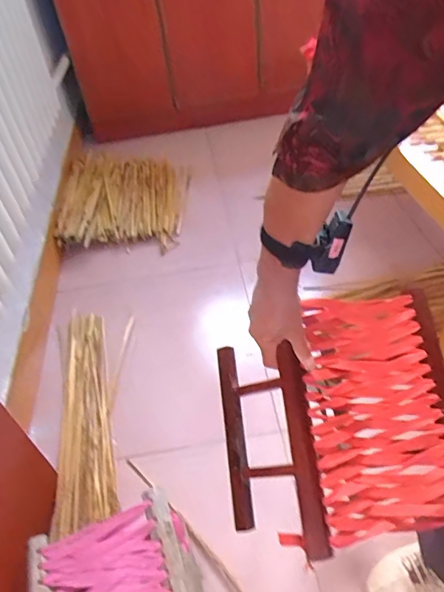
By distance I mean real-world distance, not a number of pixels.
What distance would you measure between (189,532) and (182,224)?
0.908 m

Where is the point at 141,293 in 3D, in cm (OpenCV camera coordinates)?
(-22.7, -0.7, 129.2)

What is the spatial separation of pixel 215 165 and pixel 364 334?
1.142m

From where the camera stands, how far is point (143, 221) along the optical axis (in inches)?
56.14

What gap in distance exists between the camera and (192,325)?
1.254 metres

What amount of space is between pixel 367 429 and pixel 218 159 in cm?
124.5

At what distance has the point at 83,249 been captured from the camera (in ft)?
4.522

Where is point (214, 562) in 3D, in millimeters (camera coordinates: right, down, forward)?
(-12, 473, 809)

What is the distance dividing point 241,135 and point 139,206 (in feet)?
1.684

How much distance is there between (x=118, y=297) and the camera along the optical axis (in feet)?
4.507

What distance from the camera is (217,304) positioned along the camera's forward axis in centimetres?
127.3

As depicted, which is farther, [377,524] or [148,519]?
[148,519]

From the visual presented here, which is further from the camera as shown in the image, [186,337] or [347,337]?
[186,337]

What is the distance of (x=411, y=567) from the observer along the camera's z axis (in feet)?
2.414

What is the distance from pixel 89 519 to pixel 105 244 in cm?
80.0

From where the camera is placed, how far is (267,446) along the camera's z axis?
97.1 centimetres

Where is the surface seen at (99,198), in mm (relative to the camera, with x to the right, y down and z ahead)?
(-398, -314, 1479)

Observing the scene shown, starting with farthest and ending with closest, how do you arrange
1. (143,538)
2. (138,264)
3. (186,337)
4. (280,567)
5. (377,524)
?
(138,264) > (186,337) > (280,567) > (143,538) > (377,524)

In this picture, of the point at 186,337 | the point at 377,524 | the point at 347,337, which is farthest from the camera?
the point at 186,337

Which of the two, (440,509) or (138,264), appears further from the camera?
(138,264)

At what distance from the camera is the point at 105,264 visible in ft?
4.440

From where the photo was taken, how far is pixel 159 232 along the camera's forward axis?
1403mm

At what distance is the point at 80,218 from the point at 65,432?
70.1 centimetres
